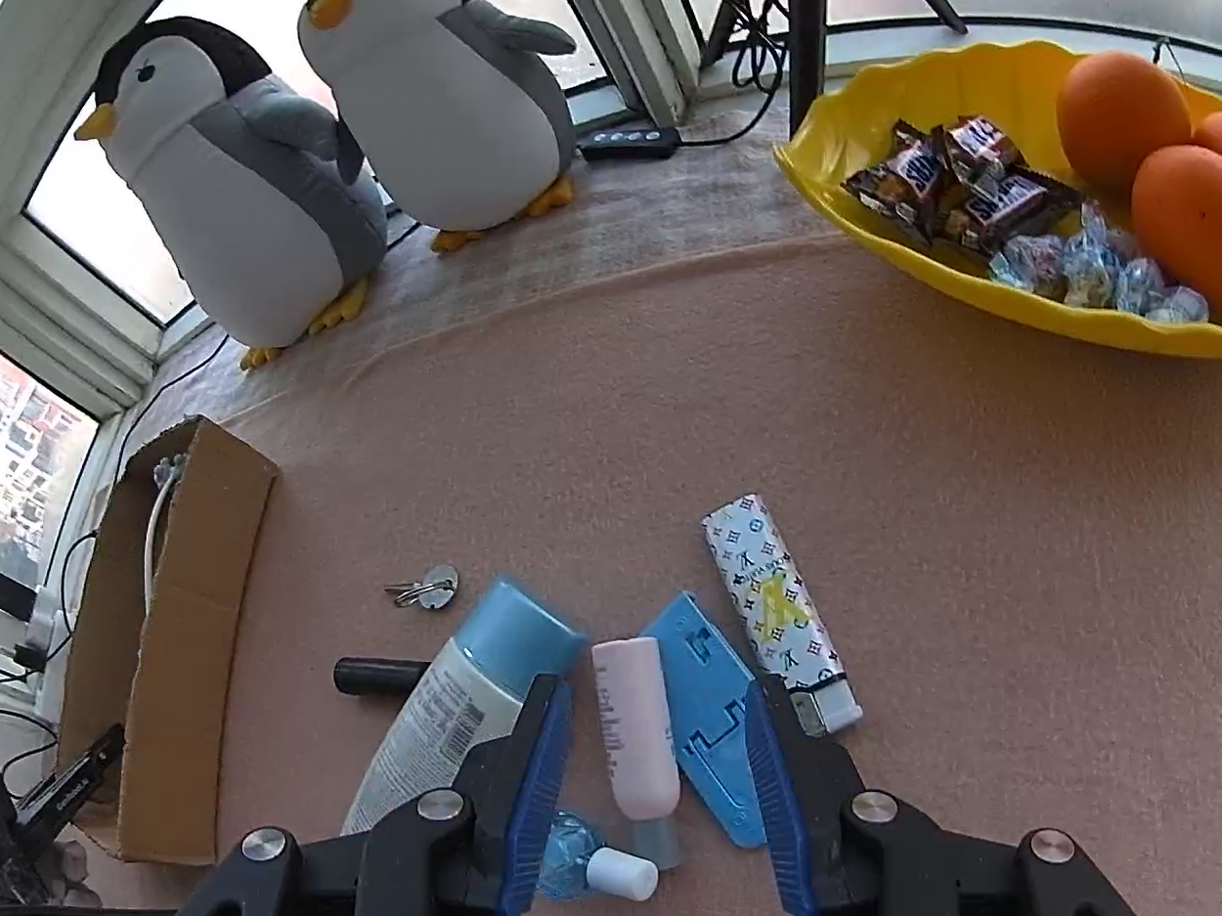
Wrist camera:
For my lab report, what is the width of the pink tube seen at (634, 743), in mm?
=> approximately 19 millimetres
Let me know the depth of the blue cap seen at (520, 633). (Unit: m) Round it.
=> approximately 0.19 metres
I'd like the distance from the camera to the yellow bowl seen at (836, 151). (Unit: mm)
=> approximately 213 millimetres
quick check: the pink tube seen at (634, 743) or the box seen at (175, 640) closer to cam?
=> the pink tube
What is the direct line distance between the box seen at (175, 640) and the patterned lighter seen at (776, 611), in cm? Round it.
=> approximately 30 centimetres
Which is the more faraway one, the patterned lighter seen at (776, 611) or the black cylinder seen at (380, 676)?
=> the black cylinder
